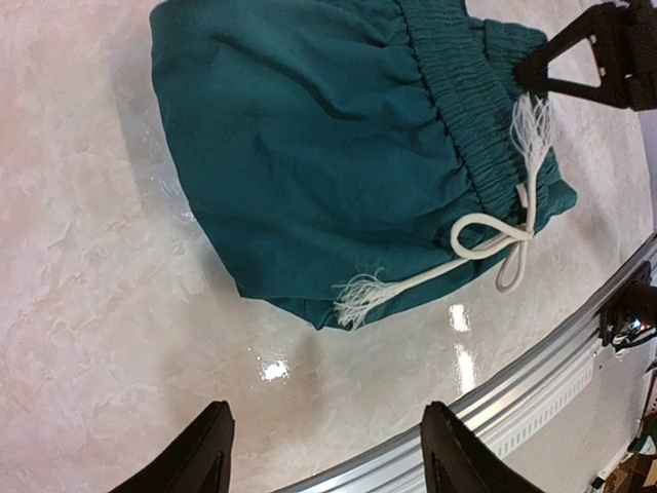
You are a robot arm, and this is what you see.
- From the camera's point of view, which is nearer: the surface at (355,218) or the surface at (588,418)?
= surface at (355,218)
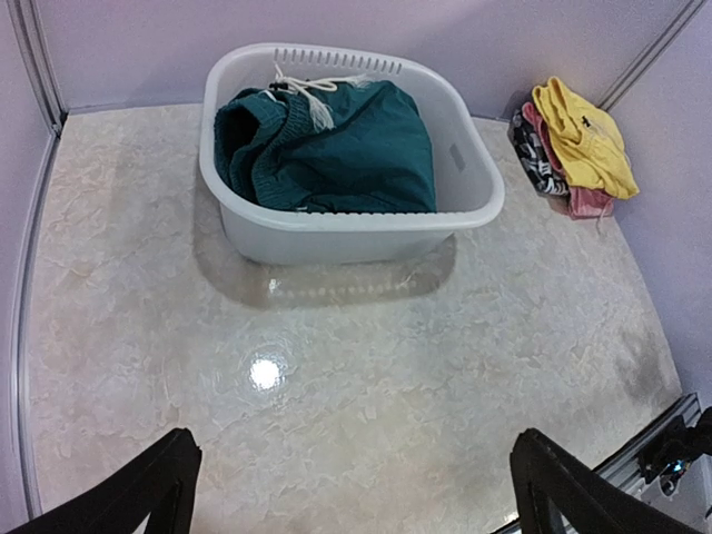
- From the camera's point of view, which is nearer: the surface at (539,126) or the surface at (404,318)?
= surface at (404,318)
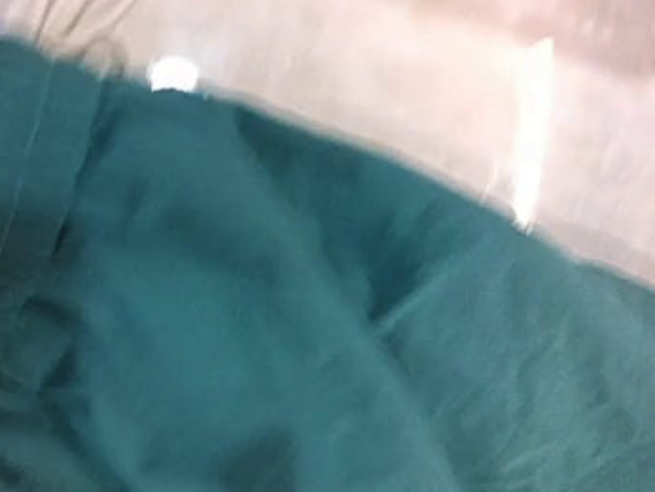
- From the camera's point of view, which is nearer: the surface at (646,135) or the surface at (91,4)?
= surface at (91,4)
